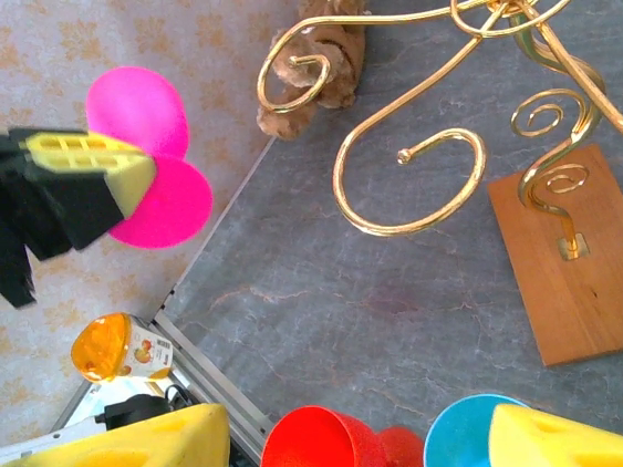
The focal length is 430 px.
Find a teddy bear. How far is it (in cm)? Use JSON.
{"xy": [340, 43], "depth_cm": 61.9}
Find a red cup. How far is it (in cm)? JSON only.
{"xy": [325, 464], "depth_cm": 36.2}
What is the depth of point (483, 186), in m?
0.522
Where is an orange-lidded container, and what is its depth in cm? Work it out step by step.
Location: (116, 348)
Edge pixels: (120, 313), (123, 376)
Span in the image = sqrt((123 - 120)^2 + (376 - 313)^2) = 63 px
Real span ≈ 8.5 cm
Distance = focal length * real span / span in the image = 430 * 8.5 / 63 = 58.0 cm
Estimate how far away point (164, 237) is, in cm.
31.2
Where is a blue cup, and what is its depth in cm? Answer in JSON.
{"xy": [456, 454], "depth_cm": 30.6}
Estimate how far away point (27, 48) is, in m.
0.526
